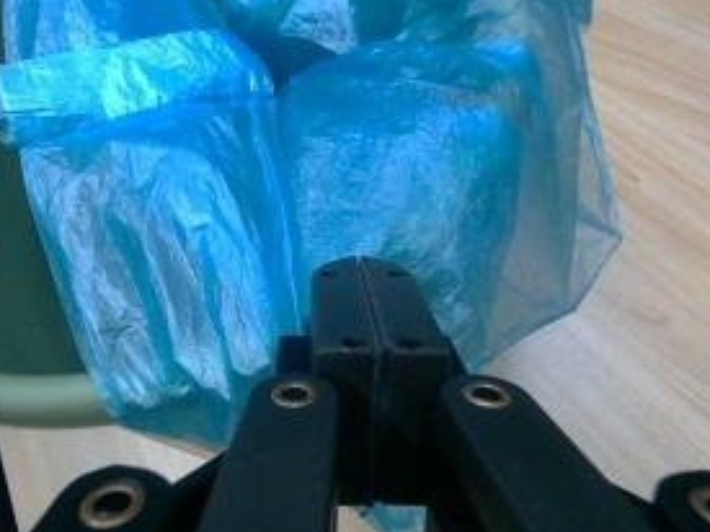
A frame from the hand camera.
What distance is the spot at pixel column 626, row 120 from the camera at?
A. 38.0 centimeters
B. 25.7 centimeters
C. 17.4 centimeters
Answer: A.
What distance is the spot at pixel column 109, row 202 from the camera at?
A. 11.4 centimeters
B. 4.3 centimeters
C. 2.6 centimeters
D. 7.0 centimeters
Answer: A.
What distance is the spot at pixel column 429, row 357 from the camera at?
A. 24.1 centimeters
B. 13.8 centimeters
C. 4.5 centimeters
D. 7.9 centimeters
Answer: D.
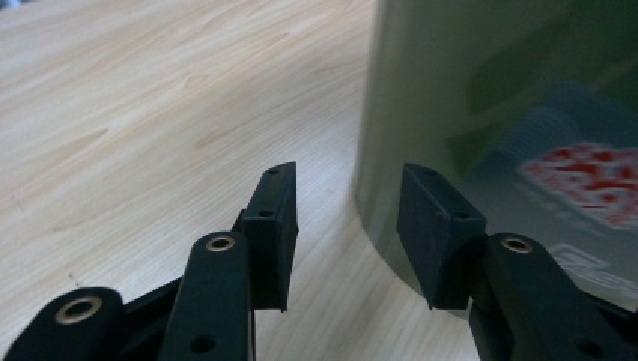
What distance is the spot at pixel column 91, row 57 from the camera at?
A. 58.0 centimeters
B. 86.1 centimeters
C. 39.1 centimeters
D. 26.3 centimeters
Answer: D.
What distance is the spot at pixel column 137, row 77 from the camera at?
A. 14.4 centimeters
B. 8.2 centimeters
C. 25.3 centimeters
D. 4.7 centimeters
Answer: C.
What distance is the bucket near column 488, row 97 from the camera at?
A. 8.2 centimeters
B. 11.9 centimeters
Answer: A.
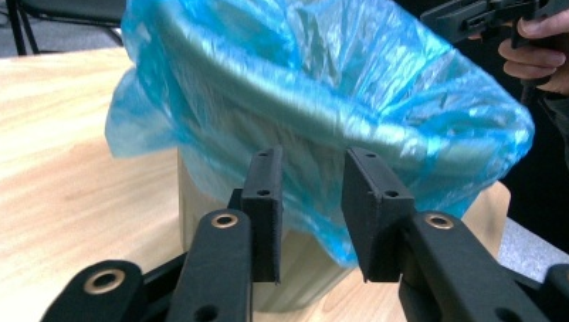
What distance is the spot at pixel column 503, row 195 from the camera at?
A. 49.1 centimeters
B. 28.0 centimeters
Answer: A.
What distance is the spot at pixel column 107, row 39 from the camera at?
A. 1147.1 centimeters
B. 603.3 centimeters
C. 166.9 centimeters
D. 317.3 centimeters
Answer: C.
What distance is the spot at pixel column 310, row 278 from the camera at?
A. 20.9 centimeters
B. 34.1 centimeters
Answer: A.
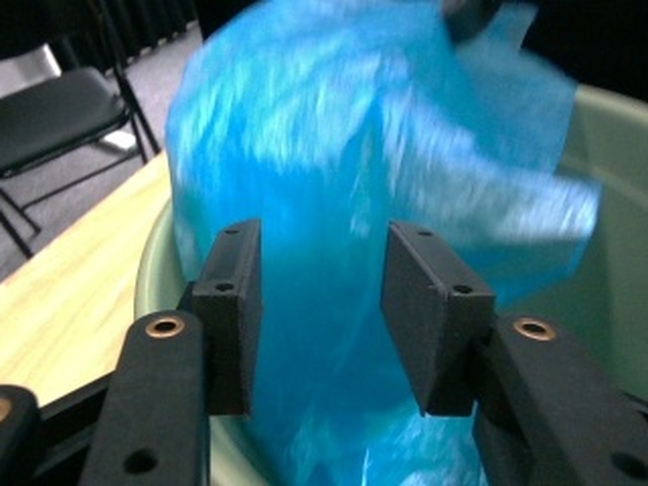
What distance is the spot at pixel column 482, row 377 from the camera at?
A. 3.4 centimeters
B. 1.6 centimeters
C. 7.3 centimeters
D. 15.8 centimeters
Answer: C.
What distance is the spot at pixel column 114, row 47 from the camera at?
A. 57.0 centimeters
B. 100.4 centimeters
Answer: B.
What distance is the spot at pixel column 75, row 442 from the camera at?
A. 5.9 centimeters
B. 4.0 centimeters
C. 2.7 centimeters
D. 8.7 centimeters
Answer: A.
